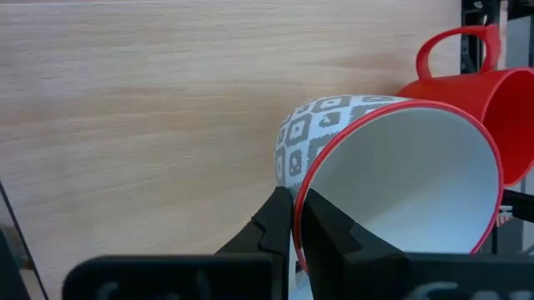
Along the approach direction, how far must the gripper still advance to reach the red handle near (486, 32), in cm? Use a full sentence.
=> For the fingertips to be even with the red handle near (486, 32), the arm must advance 12.4 cm.
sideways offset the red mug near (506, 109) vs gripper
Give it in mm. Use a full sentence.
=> The sideways correction needed to align the end effector with the red mug near (506, 109) is 184 mm right.
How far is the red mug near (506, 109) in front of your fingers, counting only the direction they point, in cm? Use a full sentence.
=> Measured along the approach axis, the fingertips are short of the red mug near (506, 109) by 12.2 cm.
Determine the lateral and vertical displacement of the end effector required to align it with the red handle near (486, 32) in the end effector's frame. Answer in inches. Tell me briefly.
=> Move 6.0 in right and 2.8 in up.
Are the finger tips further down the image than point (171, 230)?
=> No.
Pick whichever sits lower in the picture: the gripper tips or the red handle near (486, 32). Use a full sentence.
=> In the picture, the gripper tips appear lower than the red handle near (486, 32).
